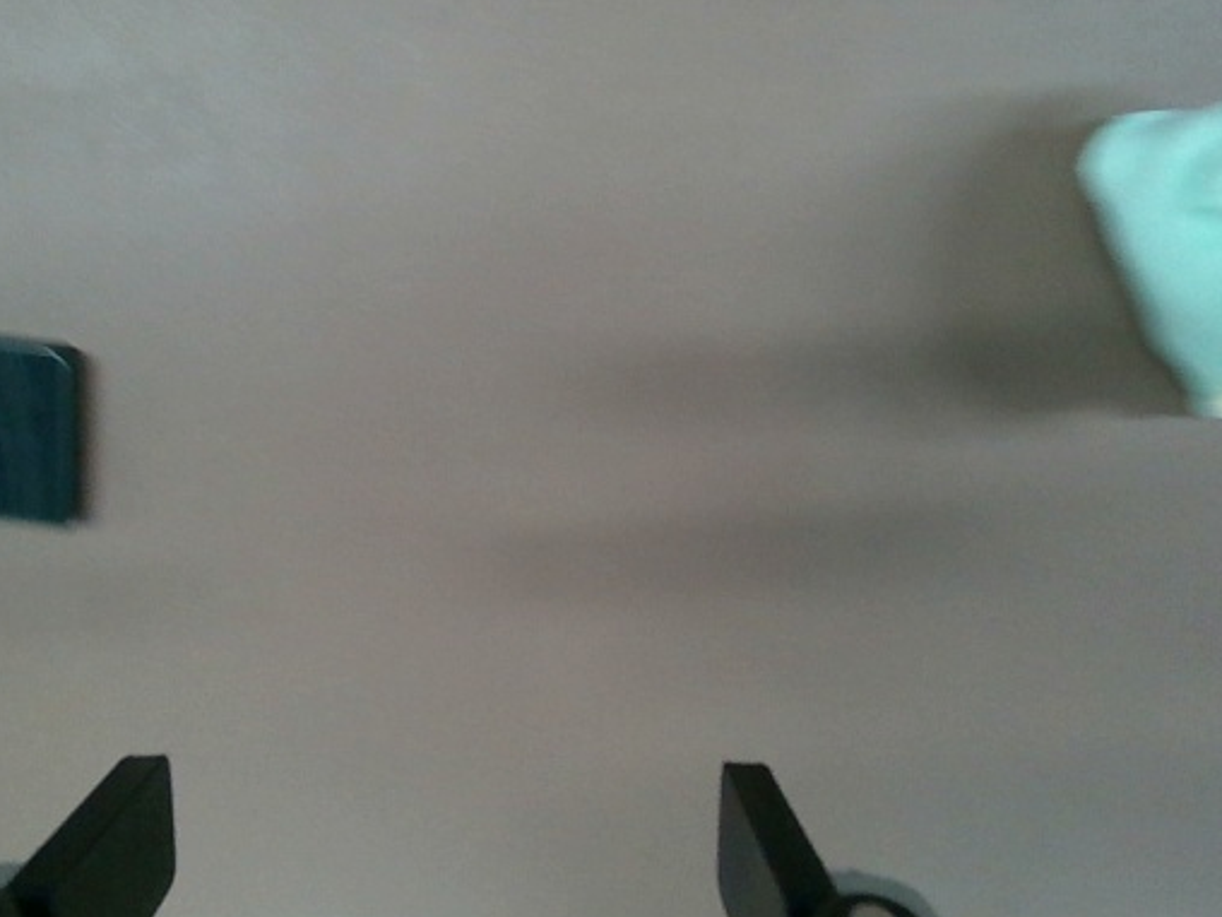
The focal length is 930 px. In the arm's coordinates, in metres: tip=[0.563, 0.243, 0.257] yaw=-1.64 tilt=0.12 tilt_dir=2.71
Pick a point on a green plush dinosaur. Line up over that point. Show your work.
Green plush dinosaur: pixel (1179, 184)
Going straight down, the gripper lands at: (510, 447)
Gap right in the image ≈ 0.244 m
Gap up in the image ≈ 0.109 m
Image right, in the arm's axes = (cos(yaw), sin(yaw)) = (cos(-1.64), sin(-1.64)) = (-0.069, -0.998)
Image up, in the arm's axes = (-sin(yaw), cos(yaw)) = (0.998, -0.069)
Move = gap right × image right + gap up × image up = 0.244 × (-0.069, -0.998) + 0.109 × (0.998, -0.069) = (0.092, -0.251) m
Goal = tip + move = (0.563, 0.243) + (0.092, -0.251) = (0.655, -0.008) m
Distance to move = √(0.092² + (-0.251)²) = 0.267 m
Lined up already (within 0.02 m)? 0.267 ≥ 0.02, so no
